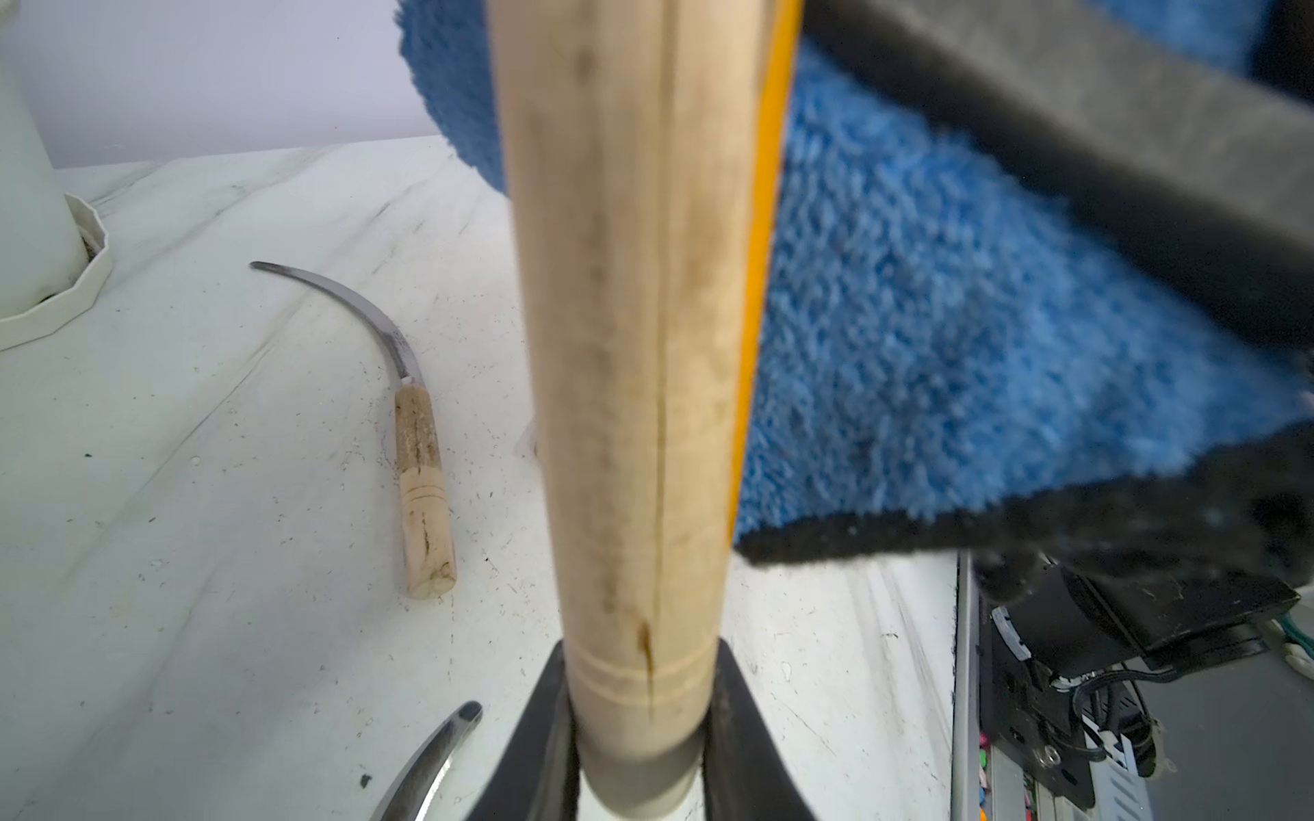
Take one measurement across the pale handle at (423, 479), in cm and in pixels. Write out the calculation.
True span ≈ 12.6 cm
Edges: (416, 386), (432, 596)
Apparent span = √((432 − 416)² + (596 − 386)²) = 211 px
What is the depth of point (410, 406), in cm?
28.6
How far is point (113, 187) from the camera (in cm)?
34.0
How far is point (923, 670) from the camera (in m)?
0.317
